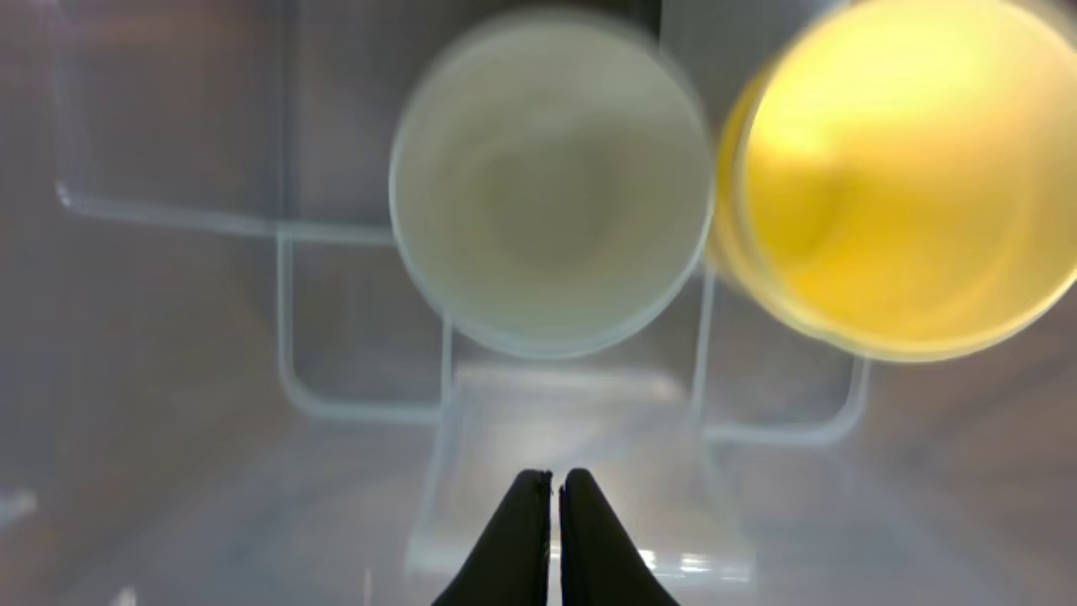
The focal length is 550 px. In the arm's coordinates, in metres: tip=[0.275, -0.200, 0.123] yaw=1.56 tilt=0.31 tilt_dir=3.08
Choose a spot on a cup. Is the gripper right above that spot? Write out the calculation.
Cup: pixel (551, 179)
Spot straight below the gripper: (537, 342)
Error right in the image ≈ 0.005 m
Error up in the image ≈ 0.065 m
Image right, in the arm's axes = (cos(yaw), sin(yaw)) = (cos(1.56), sin(1.56)) = (0.011, 1.000)
Image up, in the arm's axes = (-sin(yaw), cos(yaw)) = (-1.000, 0.011)
Move = error right × image right + error up × image up = 0.005 × (0.011, 1.000) + 0.065 × (-1.000, 0.011) = (-0.065, 0.006) m
New position = tip + move = (0.275, -0.200) + (-0.065, 0.006) = (0.210, -0.194) m
Length of the move = √((-0.065)² + 0.006²) = 0.065 m
Lined up (within 0.02 m)? 0.065 ≥ 0.02, so no
